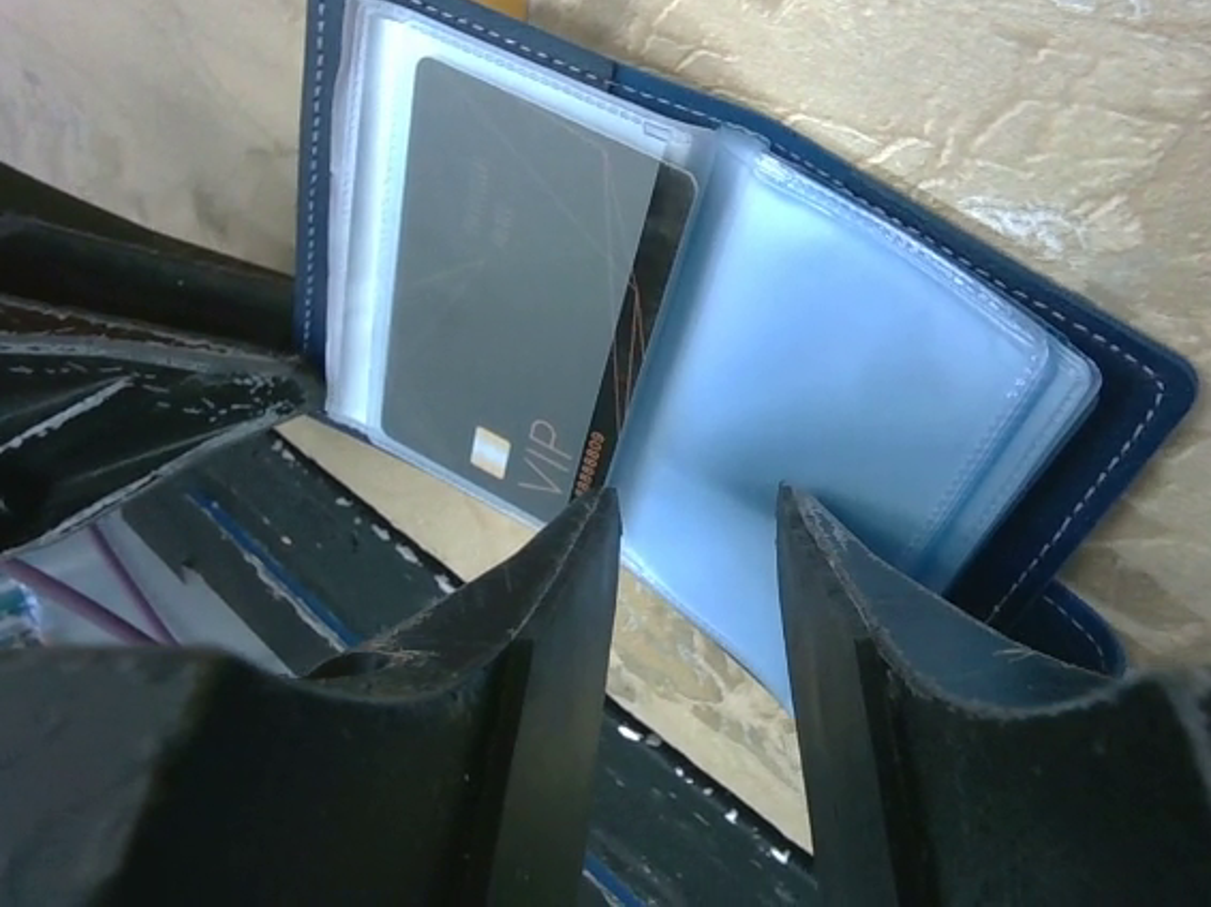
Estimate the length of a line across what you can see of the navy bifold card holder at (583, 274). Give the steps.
Physical span: about 15.3 cm
Edges: (303, 132), (1055, 571)
Span in pixels = sqrt((1055 - 303)^2 + (571 - 132)^2) = 871 px
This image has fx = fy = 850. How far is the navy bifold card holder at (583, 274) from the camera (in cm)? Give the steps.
Depth = focal length * physical span / span in pixels = 850 * 15.3 / 871 = 14.9 cm
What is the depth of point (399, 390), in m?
0.181
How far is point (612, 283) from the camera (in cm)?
14.6
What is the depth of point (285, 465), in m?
0.292
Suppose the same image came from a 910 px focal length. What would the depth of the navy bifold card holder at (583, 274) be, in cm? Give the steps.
Depth = focal length * physical span / span in pixels = 910 * 15.3 / 871 = 16.0 cm
